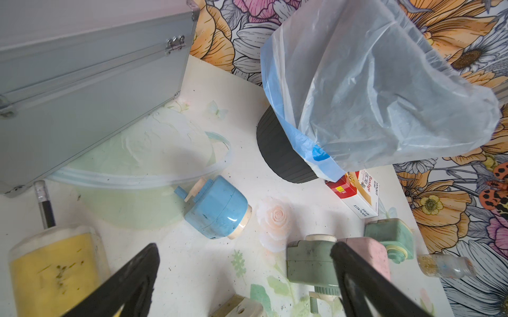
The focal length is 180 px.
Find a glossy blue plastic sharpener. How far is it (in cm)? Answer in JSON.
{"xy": [219, 215], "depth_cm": 21.3}
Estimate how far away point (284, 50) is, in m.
0.260
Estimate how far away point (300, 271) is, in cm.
28.1
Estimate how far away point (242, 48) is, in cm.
41.6
